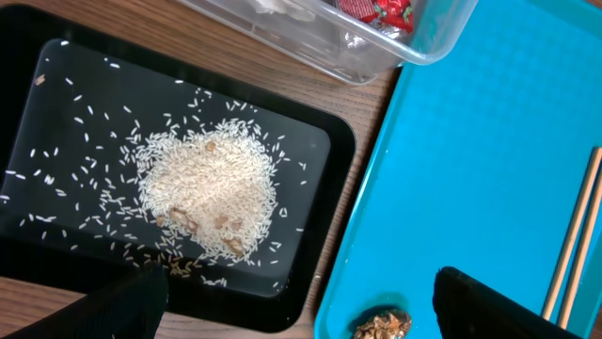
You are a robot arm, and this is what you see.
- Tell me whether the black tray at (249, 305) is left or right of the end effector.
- Left.
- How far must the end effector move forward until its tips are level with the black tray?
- 0.122 meters in the pointing direction.
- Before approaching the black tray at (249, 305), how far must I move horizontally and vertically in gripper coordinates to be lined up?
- It's 0.046 meters left and 0.158 meters down in the gripper's frame.
